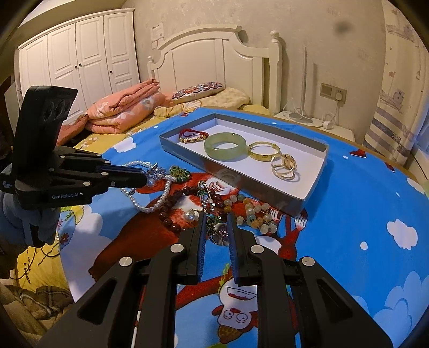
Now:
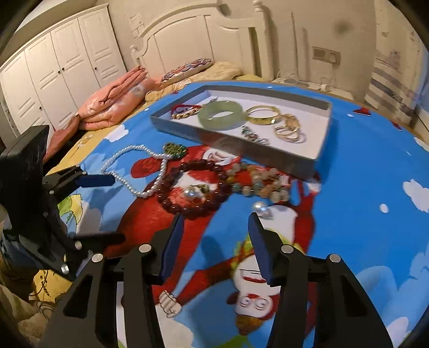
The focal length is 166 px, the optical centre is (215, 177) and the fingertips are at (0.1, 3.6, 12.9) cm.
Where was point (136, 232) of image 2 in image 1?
[136, 243]
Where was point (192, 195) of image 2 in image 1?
[191, 218]
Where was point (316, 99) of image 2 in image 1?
[314, 140]
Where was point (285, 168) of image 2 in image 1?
[277, 204]
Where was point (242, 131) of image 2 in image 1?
[243, 165]
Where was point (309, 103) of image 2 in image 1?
[307, 144]
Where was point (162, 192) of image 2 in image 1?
[164, 211]
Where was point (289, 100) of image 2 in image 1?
[290, 139]
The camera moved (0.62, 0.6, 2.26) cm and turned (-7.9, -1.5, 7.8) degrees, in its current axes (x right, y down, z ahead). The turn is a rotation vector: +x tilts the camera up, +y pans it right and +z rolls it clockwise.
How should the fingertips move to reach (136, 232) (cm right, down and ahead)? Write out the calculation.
Match in image 1: (136, 243)
Lens distortion: noticeable, but triangulation still works here
With the camera's turn undone = (136, 243) rotated by (7.9, 1.5, -7.8) degrees = (152, 226)
Shift in x = 152 − 136 = 16 px
Pixels from centre = 152 − 215 = -63 px
Depth = (focal length × move right − pixels from centre × move ahead) ÷ shift = (166 × 0.62 − (-63) × 2.26) ÷ 16 = (102.92 − (-142.38)) ÷ 16 = 245.3 ÷ 16 = 15.3 cm
Right of the camera ≈ -8.3 cm
Down from the camera ≈ 5.8 cm
Offset = (right, down, depth) − fingertips = (-8.3, 5.8, 15.3) − (0.1, 3.6, 12.9) = (-8.4, 2.2, 2.4) cm
Between the fingers? no
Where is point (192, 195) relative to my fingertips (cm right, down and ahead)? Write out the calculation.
Match in image 1: (191, 218)
Lens distortion: small
With the camera's turn undone = (191, 218) rotated by (7.9, 1.5, -7.8) degrees = (200, 197)
Shift in x = 200 − 192 = 8 px, too small to triangulate
Depth by eye ≈ 16.8 cm
Right of the camera = (x − centre x) × depth ÷ focal length = (192 − 215) × 16.8 ÷ 166 = -2.3 cm
Down from the camera = (y − centre y) × depth ÷ focal length = (195 − 177) × 16.8 ÷ 166 = 1.8 cm
Offset = (right, down, depth) − fingertips = (-2.3, 1.8, 16.8) − (0.1, 3.6, 12.9) = (-2.4, -1.8, 3.9) cm
Between the fingers? no
